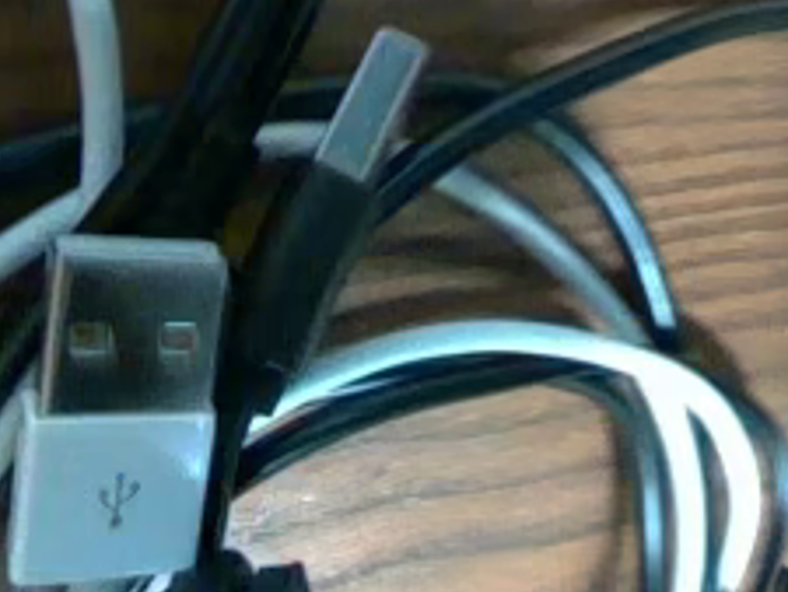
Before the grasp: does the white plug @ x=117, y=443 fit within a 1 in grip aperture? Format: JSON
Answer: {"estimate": true}
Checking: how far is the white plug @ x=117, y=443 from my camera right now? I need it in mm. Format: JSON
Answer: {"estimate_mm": 91}
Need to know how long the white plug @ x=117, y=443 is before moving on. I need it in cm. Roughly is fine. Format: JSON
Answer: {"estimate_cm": 3}
